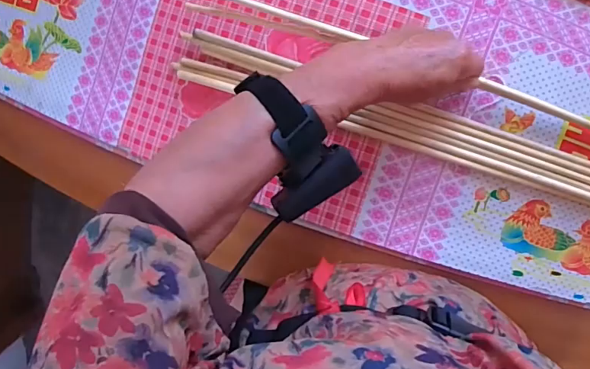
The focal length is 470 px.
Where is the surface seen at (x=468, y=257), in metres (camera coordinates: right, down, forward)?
(0.178, 0.078, 0.461)

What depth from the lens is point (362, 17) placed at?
0.44 m

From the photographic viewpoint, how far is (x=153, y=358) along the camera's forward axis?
205mm

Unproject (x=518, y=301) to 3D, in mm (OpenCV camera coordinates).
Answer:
(239, 133, 462)

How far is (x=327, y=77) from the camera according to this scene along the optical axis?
12.80 inches

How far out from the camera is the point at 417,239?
0.47m

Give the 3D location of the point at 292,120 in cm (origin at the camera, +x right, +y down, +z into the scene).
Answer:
(-0.2, -4.2, 30.9)

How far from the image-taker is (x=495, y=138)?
0.42m

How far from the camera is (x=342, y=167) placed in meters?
0.35

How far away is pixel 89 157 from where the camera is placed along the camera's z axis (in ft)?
1.80

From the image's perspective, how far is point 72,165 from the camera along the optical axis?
22.00 inches

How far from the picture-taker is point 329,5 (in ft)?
1.45
